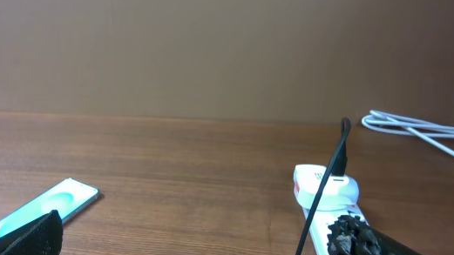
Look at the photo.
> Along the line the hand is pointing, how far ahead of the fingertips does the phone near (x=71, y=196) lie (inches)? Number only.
9.0
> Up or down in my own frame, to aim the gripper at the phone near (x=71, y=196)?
down
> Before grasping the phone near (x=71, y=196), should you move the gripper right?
nope
